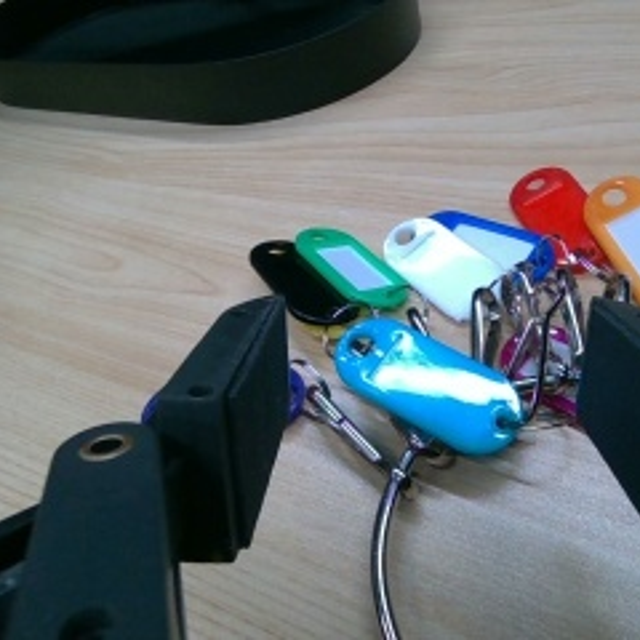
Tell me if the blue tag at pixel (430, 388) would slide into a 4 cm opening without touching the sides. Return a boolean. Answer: true
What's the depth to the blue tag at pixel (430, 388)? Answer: roughly 13.6 cm
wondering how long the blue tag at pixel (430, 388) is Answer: roughly 4.8 cm
